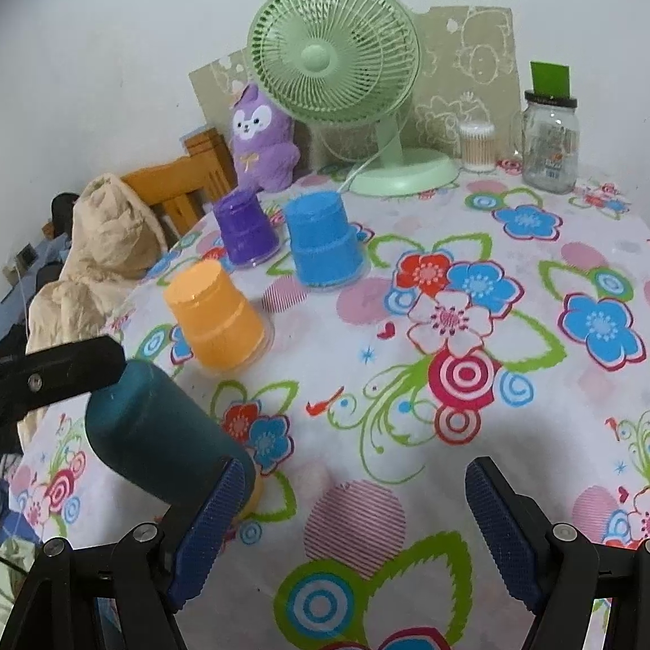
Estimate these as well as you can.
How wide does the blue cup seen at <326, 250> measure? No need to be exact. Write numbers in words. Six centimetres.
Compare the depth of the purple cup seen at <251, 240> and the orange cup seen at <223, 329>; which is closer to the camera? The orange cup.
